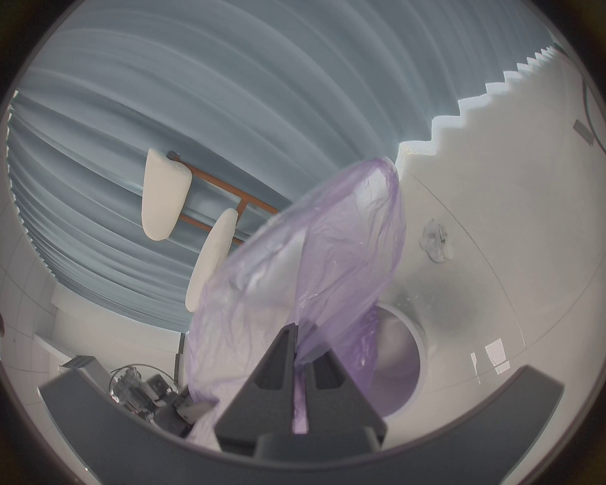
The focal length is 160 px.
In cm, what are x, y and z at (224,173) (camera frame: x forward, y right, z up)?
(56.5, -30.1, 26.7)

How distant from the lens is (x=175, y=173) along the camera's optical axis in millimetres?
395

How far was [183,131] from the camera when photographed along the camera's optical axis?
390 millimetres

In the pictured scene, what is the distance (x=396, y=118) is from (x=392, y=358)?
814 millimetres

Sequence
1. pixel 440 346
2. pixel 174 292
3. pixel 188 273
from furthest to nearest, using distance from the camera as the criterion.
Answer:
pixel 174 292 → pixel 188 273 → pixel 440 346

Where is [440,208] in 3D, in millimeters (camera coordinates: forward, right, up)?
(426, 445, 112)

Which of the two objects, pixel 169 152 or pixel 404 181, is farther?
pixel 404 181

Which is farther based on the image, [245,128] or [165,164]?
[245,128]

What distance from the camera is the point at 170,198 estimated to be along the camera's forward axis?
0.55 metres

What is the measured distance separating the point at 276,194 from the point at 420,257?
23.32 inches

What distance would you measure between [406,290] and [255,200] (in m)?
0.64

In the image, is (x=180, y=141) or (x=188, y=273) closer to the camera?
(x=180, y=141)

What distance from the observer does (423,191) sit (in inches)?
19.23

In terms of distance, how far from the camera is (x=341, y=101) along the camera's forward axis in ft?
1.30

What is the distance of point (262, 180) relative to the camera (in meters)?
0.58

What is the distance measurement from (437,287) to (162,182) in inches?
37.42

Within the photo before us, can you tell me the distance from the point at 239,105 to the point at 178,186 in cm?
36.5

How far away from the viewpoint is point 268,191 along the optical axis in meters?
0.67

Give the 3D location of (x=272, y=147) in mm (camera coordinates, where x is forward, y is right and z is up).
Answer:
(565, -115, 361)

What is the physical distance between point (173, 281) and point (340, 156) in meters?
1.46

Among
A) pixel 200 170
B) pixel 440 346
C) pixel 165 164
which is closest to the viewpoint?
pixel 440 346

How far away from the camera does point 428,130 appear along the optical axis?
0.45m

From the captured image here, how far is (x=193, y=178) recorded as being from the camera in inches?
24.43
